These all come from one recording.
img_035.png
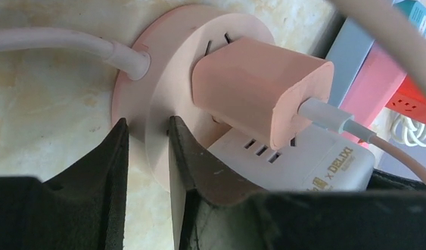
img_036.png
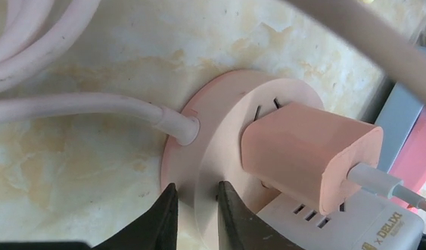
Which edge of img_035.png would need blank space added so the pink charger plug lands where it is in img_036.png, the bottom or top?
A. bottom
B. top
B.
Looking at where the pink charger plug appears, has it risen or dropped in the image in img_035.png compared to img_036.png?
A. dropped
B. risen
B.
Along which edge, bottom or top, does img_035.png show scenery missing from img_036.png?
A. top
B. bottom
B.
